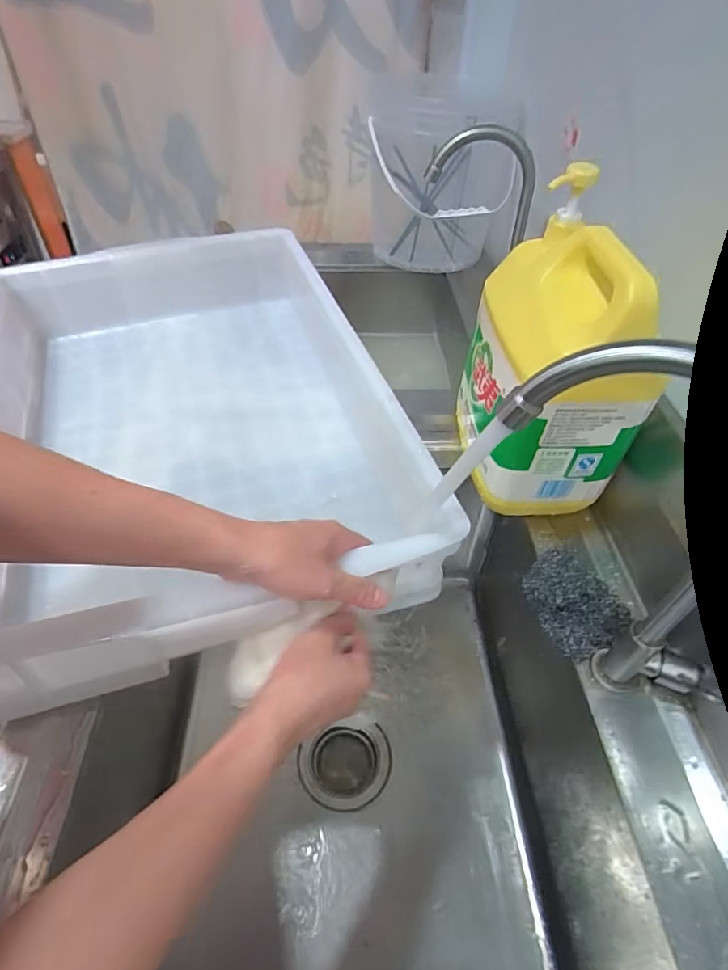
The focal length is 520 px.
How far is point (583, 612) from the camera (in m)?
0.474
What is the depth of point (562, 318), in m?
0.459
